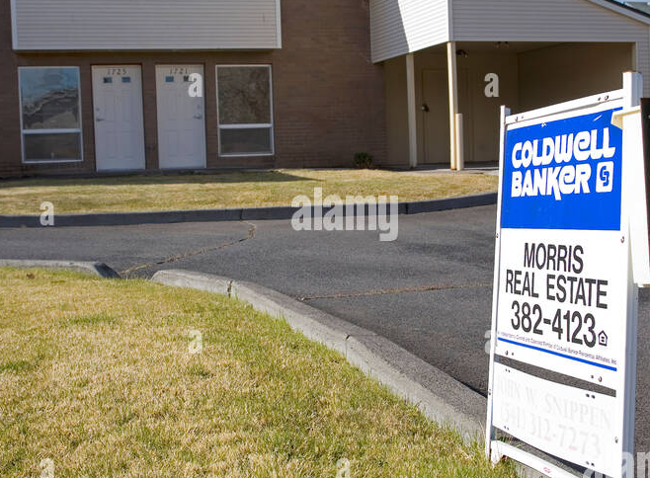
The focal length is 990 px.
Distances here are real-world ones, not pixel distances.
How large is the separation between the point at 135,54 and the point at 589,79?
12.0 m

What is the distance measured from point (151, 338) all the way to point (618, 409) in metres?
3.75

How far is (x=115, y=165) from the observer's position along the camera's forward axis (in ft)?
82.2

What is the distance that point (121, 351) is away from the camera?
6.31 meters

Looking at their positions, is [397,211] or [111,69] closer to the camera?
[397,211]

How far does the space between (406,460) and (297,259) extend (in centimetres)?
693

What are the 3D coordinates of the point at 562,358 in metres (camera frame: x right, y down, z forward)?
(0.97, 0.49, 4.01)

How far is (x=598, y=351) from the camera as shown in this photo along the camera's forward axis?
3.77 metres

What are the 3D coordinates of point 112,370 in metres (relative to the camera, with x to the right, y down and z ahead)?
(-1.25, 0.77, 5.84)

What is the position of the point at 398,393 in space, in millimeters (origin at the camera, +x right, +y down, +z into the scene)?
(418, 878, 5623)

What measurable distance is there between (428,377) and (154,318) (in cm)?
250

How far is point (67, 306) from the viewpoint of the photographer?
7919 mm

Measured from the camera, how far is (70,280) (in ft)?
31.0

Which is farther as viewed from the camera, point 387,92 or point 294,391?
point 387,92

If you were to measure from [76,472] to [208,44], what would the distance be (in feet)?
70.5

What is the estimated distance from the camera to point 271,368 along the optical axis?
596 cm

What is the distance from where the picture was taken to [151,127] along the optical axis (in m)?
25.1

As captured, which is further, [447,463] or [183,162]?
[183,162]

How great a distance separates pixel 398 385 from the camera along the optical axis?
18.6 feet

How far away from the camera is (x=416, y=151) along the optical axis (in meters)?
26.0

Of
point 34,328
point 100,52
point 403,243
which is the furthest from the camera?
point 100,52

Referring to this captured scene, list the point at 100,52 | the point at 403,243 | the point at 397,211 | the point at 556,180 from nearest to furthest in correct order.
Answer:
the point at 556,180 < the point at 403,243 < the point at 397,211 < the point at 100,52

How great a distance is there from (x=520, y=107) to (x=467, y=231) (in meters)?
17.2
